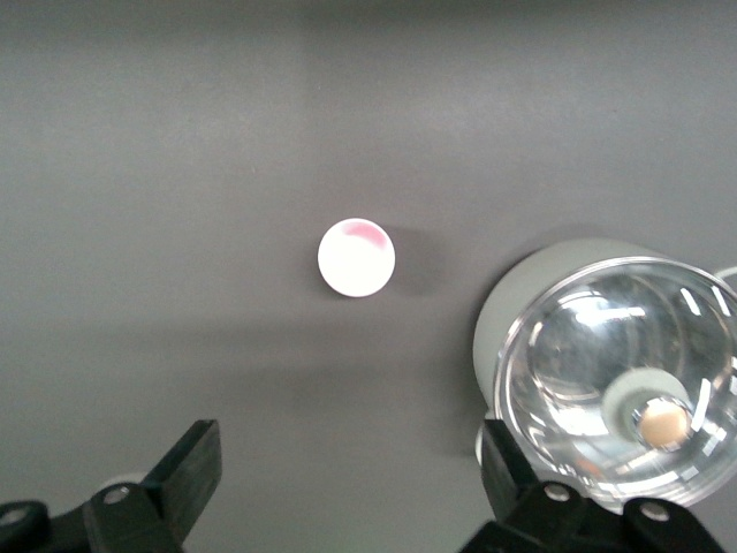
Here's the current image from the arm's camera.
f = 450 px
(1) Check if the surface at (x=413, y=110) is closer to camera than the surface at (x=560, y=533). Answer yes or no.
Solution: no
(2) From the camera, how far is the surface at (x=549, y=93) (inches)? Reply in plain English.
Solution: Looks like 18.6 inches.
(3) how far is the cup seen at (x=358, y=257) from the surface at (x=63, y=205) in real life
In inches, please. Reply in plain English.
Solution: I'd say 14.3 inches.
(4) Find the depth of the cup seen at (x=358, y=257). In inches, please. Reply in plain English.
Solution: Depth: 19.9 inches.
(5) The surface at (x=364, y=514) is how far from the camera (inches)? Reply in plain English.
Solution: 23.1 inches, roughly.
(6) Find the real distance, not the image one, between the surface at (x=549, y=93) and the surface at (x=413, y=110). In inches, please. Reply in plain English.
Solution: Around 5.7 inches, point to point.
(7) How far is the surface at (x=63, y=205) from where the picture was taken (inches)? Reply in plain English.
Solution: Roughly 20.9 inches from the viewpoint.
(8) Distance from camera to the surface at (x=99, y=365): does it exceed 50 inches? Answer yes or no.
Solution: no
